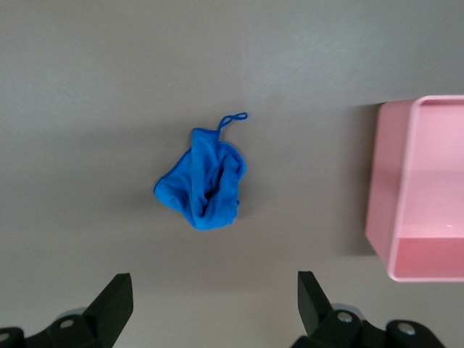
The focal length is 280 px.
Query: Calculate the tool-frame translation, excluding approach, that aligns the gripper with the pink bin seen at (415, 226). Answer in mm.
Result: right 312; down 59
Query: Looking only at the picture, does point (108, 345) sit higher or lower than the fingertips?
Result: lower
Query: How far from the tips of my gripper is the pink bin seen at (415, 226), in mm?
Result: 427
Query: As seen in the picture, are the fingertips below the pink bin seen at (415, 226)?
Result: yes
